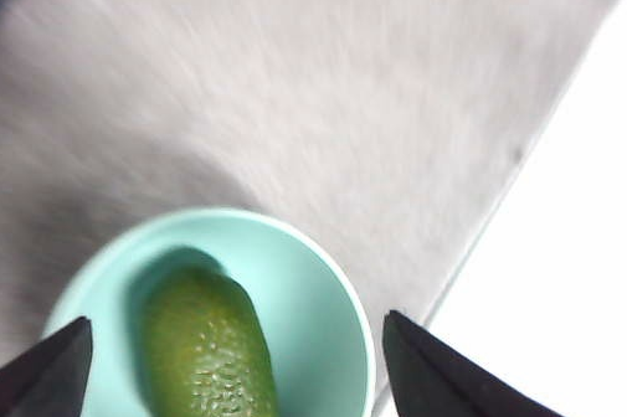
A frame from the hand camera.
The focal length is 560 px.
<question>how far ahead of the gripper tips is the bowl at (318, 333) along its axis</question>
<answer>Roughly 9.2 centimeters</answer>
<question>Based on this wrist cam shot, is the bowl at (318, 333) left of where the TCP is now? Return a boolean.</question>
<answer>False</answer>
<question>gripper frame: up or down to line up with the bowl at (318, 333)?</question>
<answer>Down</answer>
